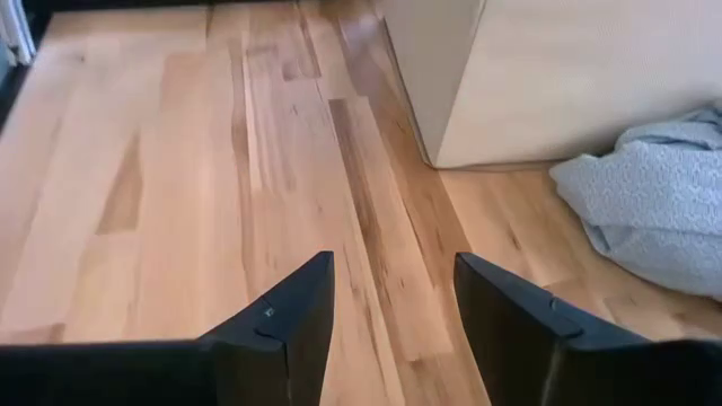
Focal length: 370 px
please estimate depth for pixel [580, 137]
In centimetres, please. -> Somewhere near 34.5 centimetres.
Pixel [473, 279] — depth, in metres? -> Its depth is about 0.091 metres.
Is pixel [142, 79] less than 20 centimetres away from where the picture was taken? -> No.
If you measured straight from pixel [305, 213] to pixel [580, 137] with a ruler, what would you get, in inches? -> I get 10.6 inches.
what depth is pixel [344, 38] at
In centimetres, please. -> Roughly 47.8 centimetres from the viewpoint.
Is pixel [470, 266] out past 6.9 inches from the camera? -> No.
